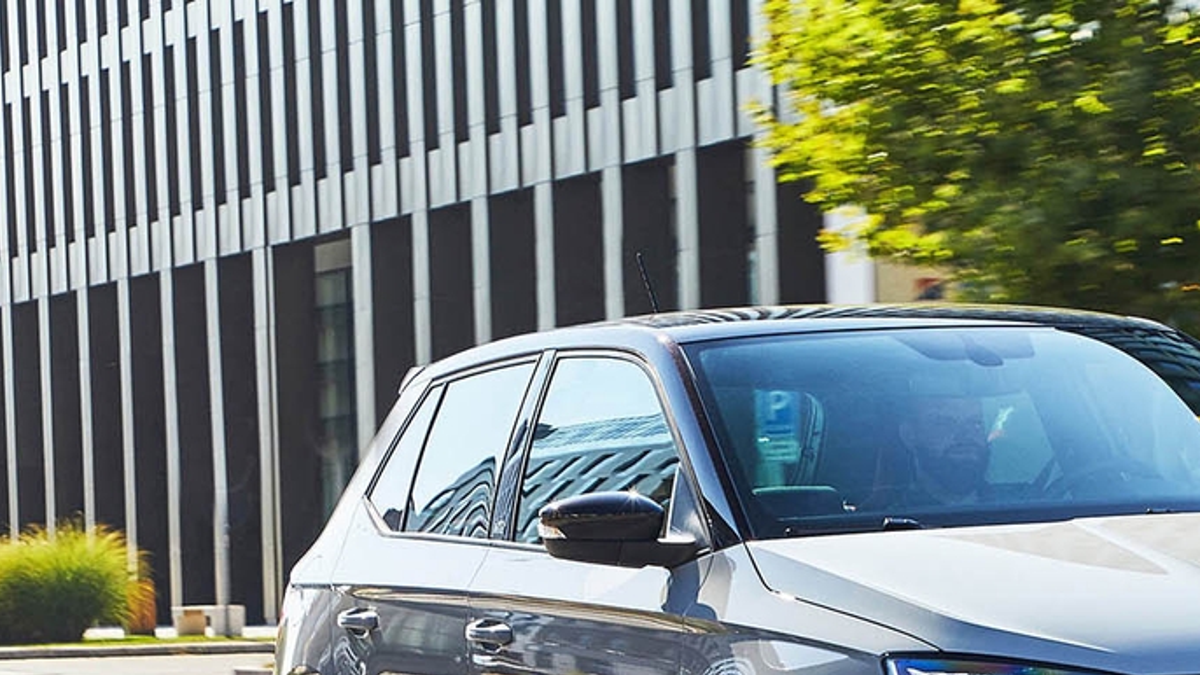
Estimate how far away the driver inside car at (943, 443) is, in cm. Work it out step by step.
Opposite edges: (936, 386), (936, 511)
Real size ≈ 27.2 cm
Size in the image = 511 − 386 = 125 px
Focal length ≈ 2990 px
Distance = focal length × real size / size in the image = 2990 × 27.2 / 125 = 650.6 cm
